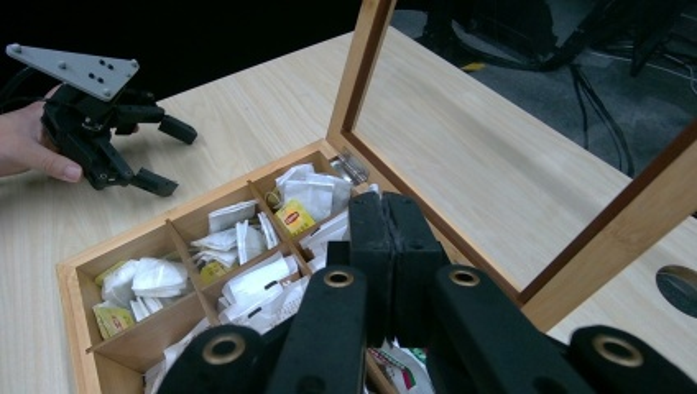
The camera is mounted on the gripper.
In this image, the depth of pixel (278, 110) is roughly 0.477 m.
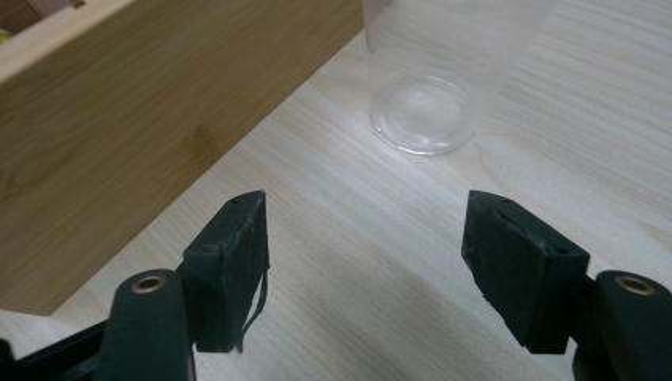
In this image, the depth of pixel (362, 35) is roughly 0.189 m.
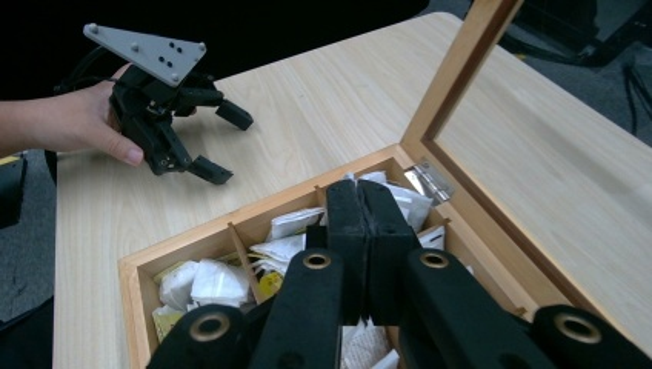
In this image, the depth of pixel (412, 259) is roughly 0.073 m.
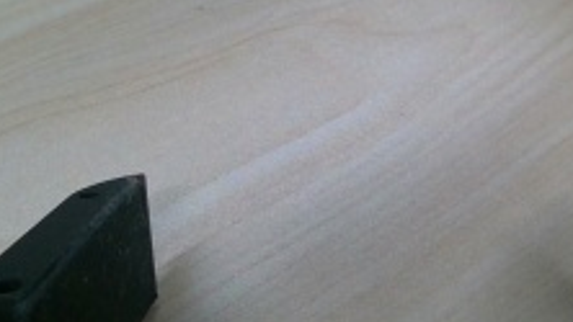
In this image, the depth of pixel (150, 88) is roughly 0.129 m.
